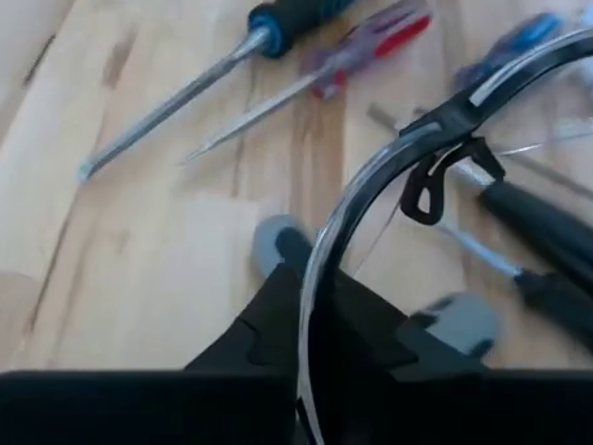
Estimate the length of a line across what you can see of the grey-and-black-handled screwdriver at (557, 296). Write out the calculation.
Actual span ≈ 2.1 cm
Edge pixels: (546, 317), (567, 281)
Span in pixels = √((567 - 546)² + (317 - 281)²) = 42 px
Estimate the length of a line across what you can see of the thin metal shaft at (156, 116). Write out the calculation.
Actual span ≈ 13.5 cm
Edge pixels: (79, 177), (268, 30)
Span in pixels = √((268 - 79)² + (177 - 30)²) = 239 px
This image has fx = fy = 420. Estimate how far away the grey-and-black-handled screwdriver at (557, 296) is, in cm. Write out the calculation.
Depth = focal length · actual span / span in pixels = 420 · 2.1 / 42 = 21.0 cm
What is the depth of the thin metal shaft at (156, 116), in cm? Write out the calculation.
Depth = focal length · actual span / span in pixels = 420 · 13.5 / 239 = 23.7 cm
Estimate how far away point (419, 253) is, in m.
0.221
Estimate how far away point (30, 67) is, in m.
0.234
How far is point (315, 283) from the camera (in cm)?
9.3
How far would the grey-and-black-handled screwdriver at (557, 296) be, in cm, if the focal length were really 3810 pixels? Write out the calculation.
Depth = focal length · actual span / span in pixels = 3810 · 2.1 / 42 = 190.5 cm
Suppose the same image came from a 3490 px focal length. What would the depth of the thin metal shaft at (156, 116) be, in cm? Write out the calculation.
Depth = focal length · actual span / span in pixels = 3490 · 13.5 / 239 = 197.1 cm
